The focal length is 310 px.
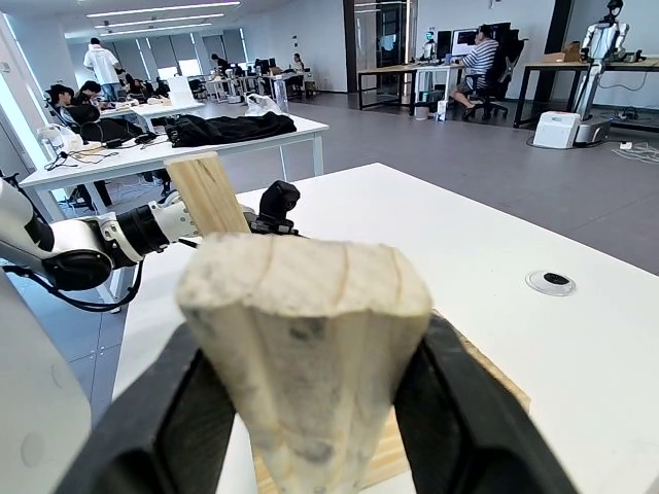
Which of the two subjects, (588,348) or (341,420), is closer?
(341,420)

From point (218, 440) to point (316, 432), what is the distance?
24mm

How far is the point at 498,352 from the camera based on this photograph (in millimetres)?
347

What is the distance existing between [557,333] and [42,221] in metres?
0.591

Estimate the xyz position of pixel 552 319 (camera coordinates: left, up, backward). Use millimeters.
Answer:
(-275, -56, -377)

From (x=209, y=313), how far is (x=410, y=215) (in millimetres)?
630

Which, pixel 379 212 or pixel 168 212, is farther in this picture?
pixel 379 212

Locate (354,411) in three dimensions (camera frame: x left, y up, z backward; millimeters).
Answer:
(-8, -34, -78)

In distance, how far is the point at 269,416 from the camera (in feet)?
0.253

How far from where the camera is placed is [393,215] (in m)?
0.652

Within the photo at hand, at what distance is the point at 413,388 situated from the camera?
72 millimetres

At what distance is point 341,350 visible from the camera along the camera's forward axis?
2.48 inches

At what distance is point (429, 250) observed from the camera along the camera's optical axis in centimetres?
53.3

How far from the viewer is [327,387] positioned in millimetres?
69

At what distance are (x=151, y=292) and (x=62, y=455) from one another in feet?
1.044

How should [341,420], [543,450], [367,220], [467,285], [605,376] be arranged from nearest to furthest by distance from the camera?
[543,450], [341,420], [605,376], [467,285], [367,220]

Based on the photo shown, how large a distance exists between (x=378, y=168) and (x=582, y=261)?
0.564 meters

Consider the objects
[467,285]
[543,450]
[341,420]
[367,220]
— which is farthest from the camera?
[367,220]

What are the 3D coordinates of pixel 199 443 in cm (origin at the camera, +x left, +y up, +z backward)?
(2.6, -3.5, -6.4)

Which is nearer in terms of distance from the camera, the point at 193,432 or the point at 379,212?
the point at 193,432

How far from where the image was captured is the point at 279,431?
0.269 feet

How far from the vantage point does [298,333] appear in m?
0.059

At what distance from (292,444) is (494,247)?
0.525 meters
